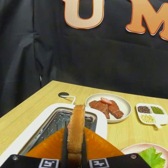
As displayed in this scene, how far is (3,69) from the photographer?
628 millimetres

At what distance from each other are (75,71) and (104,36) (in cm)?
36.7

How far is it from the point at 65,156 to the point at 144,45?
29.50 inches

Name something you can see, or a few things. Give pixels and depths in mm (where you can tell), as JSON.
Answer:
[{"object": "white toaster", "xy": [54, 119], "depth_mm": 191}, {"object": "upright toasted bread slice", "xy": [76, 126]}]

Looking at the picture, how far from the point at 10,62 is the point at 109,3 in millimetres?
799

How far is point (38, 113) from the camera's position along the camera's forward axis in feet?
1.346

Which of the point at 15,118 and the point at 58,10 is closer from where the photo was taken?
the point at 15,118

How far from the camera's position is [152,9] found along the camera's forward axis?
478mm

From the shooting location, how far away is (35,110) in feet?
1.391

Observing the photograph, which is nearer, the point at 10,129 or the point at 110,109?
the point at 10,129

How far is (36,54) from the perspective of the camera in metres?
0.830

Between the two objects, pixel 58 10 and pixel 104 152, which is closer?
pixel 104 152

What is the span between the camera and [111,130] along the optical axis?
36.9 cm

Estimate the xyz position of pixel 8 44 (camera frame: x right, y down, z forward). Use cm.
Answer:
(-49.1, -29.6, 61.0)

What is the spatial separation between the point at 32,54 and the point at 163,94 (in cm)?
102.7

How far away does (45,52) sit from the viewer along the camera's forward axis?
34.39 inches

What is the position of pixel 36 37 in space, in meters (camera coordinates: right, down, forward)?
(-0.361, -0.415, 0.776)

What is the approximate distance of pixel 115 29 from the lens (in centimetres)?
63.8
